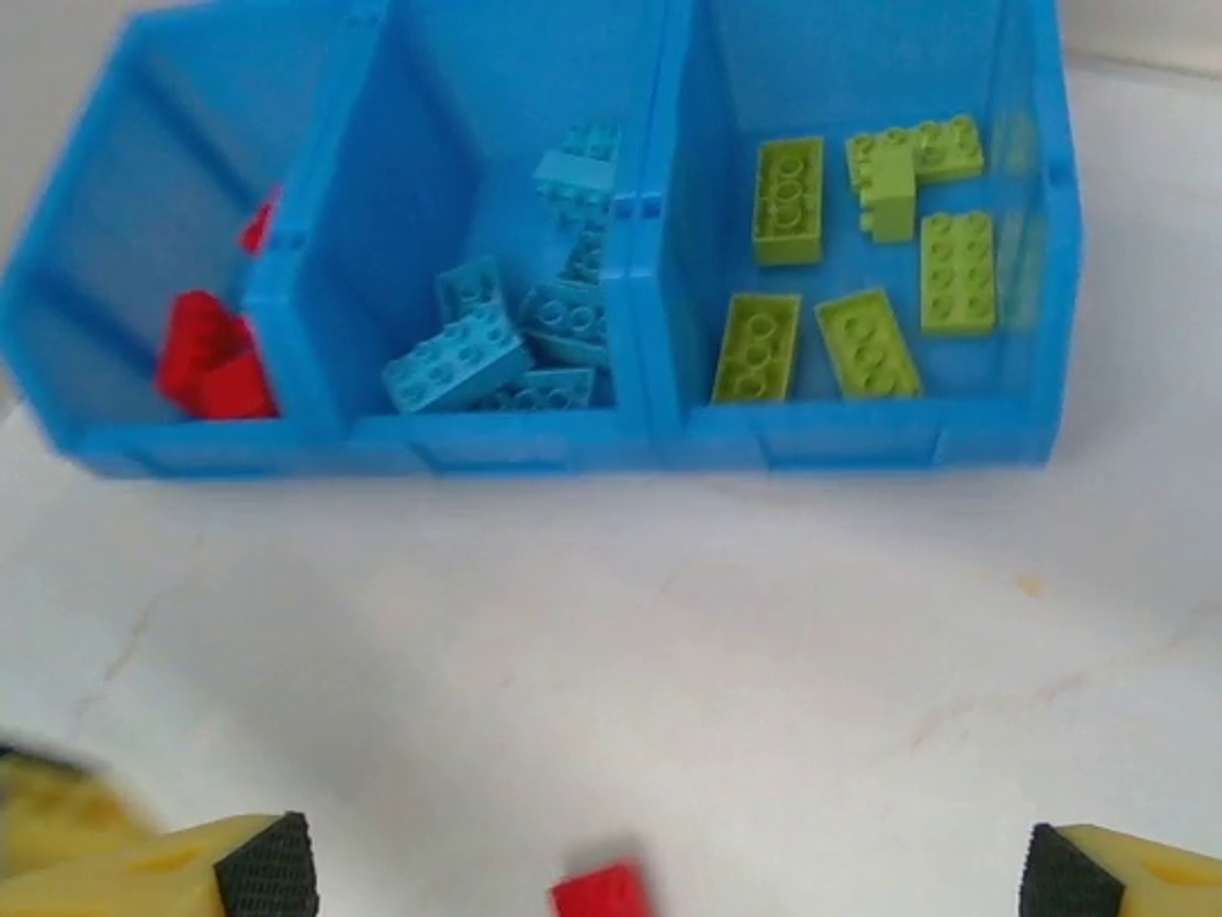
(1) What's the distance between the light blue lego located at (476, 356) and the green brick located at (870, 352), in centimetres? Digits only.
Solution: 17.8
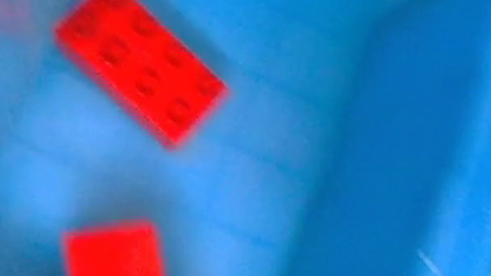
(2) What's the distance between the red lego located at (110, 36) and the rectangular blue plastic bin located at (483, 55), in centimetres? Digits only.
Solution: 13.6
